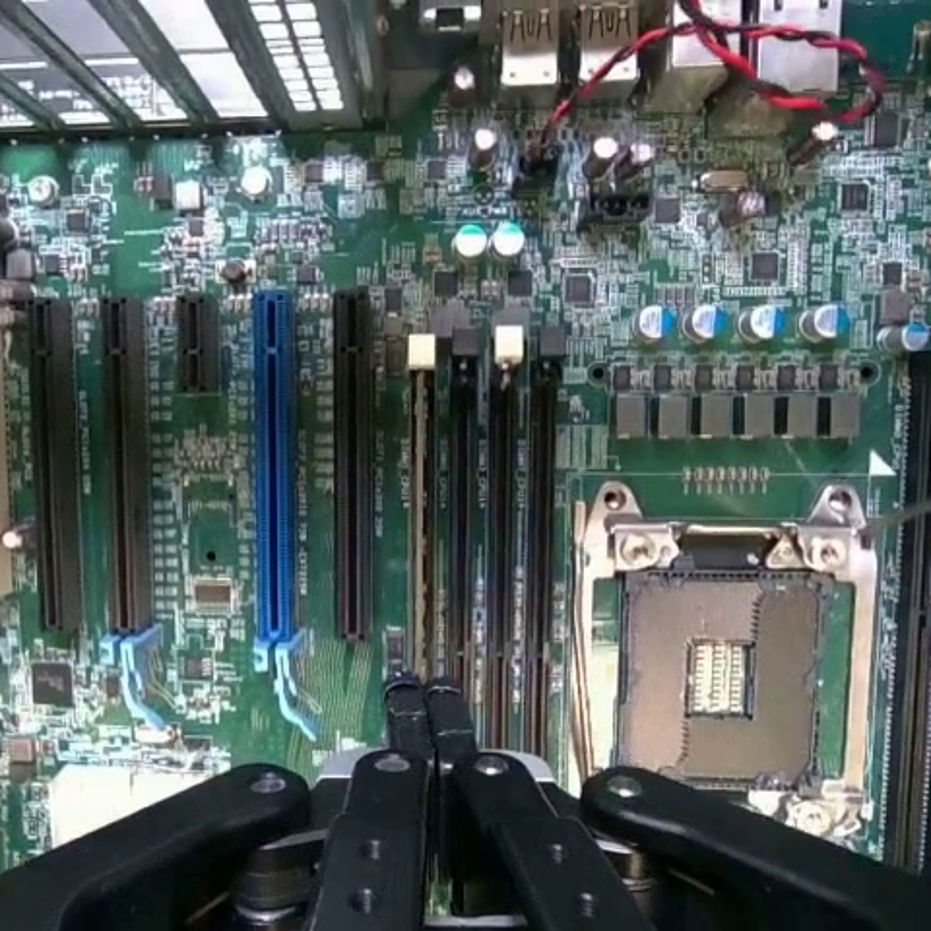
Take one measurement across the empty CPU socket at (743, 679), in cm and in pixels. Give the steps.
True span ≈ 4.8 cm
Opposite edges: (624, 674), (812, 683)
Span in the image = √((812 - 624)² + (683 - 674)²) = 188 px
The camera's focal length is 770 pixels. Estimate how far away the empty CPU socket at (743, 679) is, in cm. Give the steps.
Depth = focal length × true span / span in the image = 770 × 4.8 / 188 = 19.7 cm
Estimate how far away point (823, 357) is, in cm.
19.0
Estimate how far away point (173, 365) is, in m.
0.206
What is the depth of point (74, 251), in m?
0.206
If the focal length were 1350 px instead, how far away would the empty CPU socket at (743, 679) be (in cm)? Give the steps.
Depth = focal length × true span / span in the image = 1350 × 4.8 / 188 = 34.5 cm
